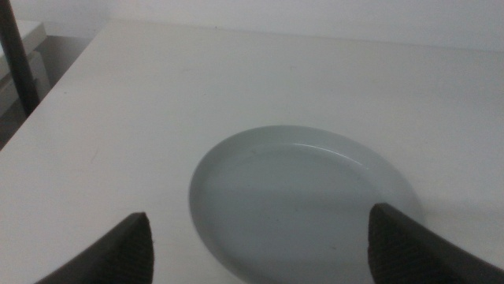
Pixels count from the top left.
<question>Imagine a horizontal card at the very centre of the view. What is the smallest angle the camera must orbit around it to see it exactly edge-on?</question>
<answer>approx. 37 degrees</answer>
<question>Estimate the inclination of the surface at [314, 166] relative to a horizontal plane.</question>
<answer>approx. 1 degree</answer>
